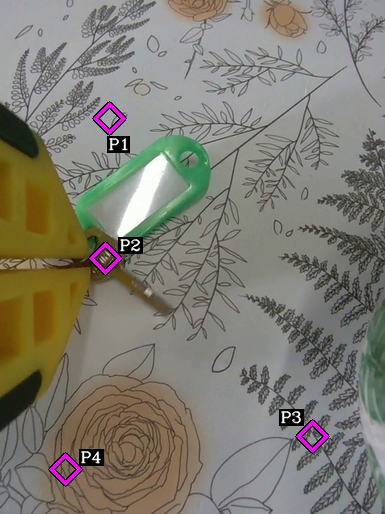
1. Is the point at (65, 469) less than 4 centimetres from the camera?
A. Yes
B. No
B
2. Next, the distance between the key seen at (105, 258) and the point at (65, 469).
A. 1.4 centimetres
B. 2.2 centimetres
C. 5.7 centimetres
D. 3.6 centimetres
C
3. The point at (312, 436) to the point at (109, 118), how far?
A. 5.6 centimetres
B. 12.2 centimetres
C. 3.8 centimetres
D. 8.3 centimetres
B
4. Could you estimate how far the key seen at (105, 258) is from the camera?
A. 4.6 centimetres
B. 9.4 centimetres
B
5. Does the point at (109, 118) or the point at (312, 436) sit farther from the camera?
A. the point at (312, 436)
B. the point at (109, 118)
B
